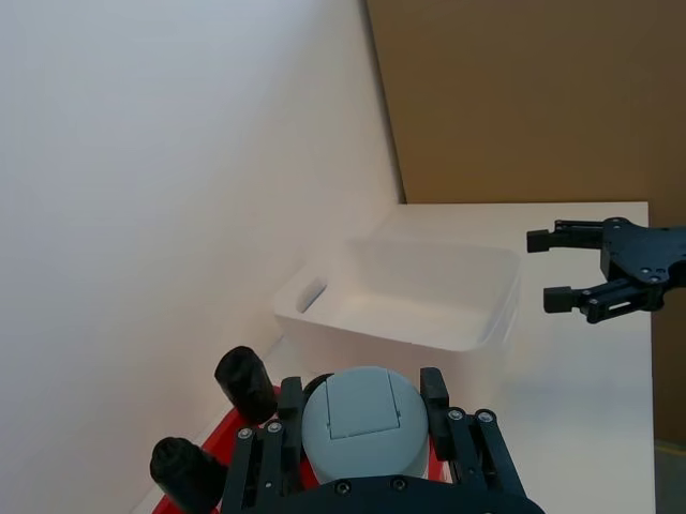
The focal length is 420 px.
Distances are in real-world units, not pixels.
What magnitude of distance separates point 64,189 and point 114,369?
0.196 m

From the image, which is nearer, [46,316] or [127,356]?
[46,316]

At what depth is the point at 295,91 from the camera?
0.693m

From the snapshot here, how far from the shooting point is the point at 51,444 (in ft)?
1.320

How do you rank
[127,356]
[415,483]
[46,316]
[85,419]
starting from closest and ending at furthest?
[415,483]
[46,316]
[85,419]
[127,356]

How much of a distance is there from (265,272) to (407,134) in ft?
1.567

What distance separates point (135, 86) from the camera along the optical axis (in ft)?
1.510

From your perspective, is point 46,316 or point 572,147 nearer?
point 46,316

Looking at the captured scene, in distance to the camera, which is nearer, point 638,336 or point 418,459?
point 418,459

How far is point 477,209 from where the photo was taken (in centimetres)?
90.9

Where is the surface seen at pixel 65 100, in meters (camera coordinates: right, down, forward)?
(-0.268, -0.145, 0.402)

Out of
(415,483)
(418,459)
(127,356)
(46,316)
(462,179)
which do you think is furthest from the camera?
(462,179)

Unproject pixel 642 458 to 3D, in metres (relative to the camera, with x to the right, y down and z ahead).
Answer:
(0.291, 0.204, 0.409)

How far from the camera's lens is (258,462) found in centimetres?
15.0

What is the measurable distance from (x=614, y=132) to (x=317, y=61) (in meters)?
0.540

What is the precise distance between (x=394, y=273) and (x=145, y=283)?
350 millimetres

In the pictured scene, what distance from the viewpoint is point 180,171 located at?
0.515 metres

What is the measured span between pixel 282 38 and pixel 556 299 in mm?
569

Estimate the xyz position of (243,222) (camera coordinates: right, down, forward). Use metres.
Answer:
(-0.145, -0.041, 0.607)

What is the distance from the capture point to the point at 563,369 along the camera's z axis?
0.519 metres

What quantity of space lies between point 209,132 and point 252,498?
494 mm

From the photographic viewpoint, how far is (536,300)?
63.6 cm

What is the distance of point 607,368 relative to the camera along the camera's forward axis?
50.6 centimetres
